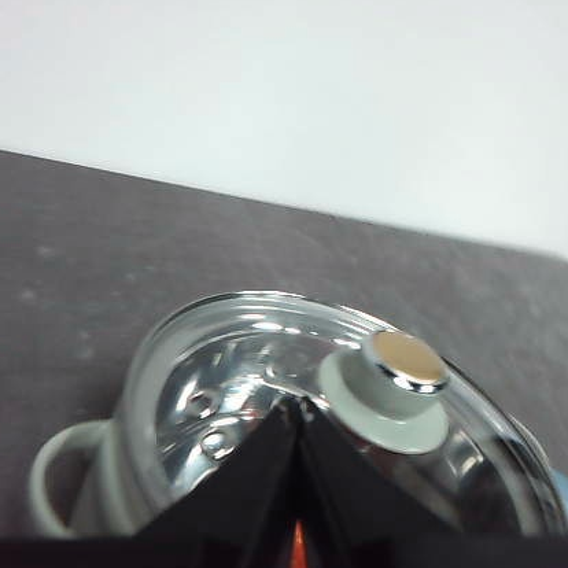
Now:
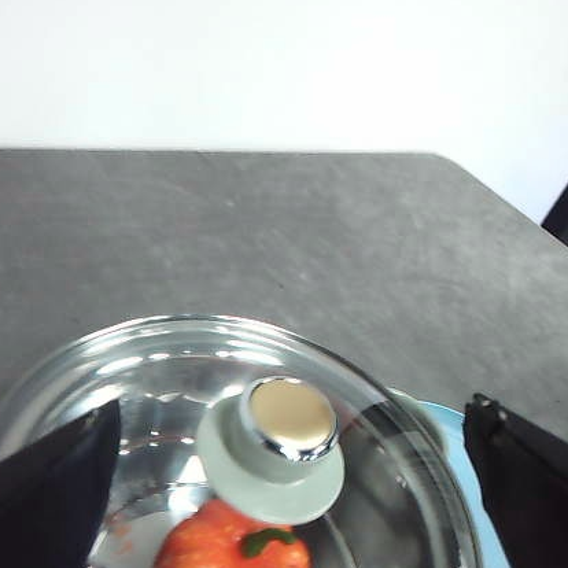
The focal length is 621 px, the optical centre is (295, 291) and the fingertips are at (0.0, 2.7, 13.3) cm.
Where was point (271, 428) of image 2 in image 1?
[389, 363]
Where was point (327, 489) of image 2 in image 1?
[427, 436]
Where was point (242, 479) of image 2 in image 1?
[357, 407]
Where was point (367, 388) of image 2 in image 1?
[472, 397]
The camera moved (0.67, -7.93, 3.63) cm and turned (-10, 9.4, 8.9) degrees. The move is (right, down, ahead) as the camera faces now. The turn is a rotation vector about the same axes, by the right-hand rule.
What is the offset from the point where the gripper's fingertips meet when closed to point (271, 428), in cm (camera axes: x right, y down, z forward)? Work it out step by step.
In image 1: (389, 363)
Lens distortion: small
Corrected for the turn = (389, 363) rotated by (10, -9.4, -8.9) degrees = (288, 247)
Shift in y = 247 - 428 = -181 px
Pixels from centre = 247 - 291 = -44 px
Depth = (focal length * move down - pixels from centre * move ahead) / shift = (621 * (-7.93) - (-44) * 3.63) / (-181) = (-4924.53 - (-159.72)) / (-181) = -4764.81 / (-181) = 26.3 cm
Right of the camera = (x - centre x) * depth / focal length = (271 - 295) * 26.3 / 621 = -1.0 cm
Down from the camera = (y - centre y) * depth / focal length = (428 - 291) * 26.3 / 621 = 5.8 cm
Offset = (right, down, depth) - fingertips = (-1.0, 5.8, 26.3) - (0.0, 2.7, 13.3) = (-1.0, 3.1, 13.0) cm
Between the fingers? no
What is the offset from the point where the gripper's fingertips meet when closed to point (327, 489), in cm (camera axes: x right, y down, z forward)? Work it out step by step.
In image 1: (427, 436)
Lens distortion: small
Corrected for the turn = (427, 436) rotated by (10, -9.4, -8.9) degrees = (333, 310)
Shift in y = 310 - 489 = -179 px
Pixels from centre = 310 - 291 = 19 px
Depth = (focal length * move down - pixels from centre * move ahead) / shift = (621 * (-7.93) - 19 * 3.63) / (-179) = (-4924.53 - 68.97) / (-179) = -4993.5 / (-179) = 27.9 cm
Right of the camera = (x - centre x) * depth / focal length = (327 - 295) * 27.9 / 621 = 1.4 cm
Down from the camera = (y - centre y) * depth / focal length = (489 - 291) * 27.9 / 621 = 8.9 cm
Offset = (right, down, depth) - fingertips = (1.4, 8.9, 27.9) - (0.0, 2.7, 13.3) = (1.4, 6.2, 14.6) cm
Between the fingers? no
